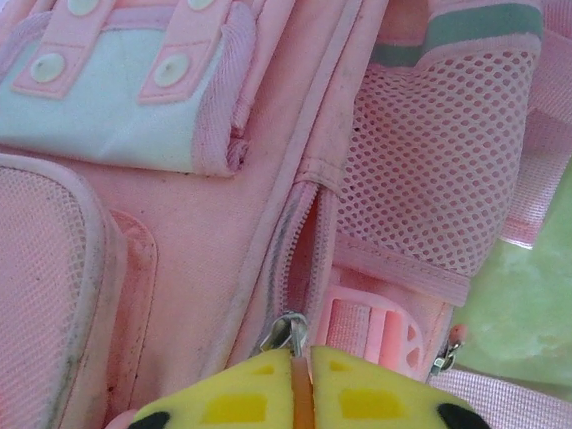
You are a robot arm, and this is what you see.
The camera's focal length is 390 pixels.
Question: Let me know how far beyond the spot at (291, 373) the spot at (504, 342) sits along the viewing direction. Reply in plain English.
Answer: Depth difference is 9.8 centimeters.

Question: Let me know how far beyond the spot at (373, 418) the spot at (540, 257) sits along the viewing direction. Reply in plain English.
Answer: Depth difference is 11.1 centimeters.

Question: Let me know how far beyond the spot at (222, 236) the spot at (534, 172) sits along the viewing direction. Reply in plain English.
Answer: Depth difference is 4.8 centimeters.

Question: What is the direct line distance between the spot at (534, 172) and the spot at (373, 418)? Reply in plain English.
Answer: About 16.2 centimeters apart.

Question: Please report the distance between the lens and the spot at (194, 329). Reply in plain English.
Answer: Roughly 12.8 centimeters.

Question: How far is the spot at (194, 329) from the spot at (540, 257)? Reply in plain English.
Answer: About 15.2 centimeters.

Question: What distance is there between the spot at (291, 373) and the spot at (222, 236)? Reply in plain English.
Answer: About 6.0 centimeters apart.

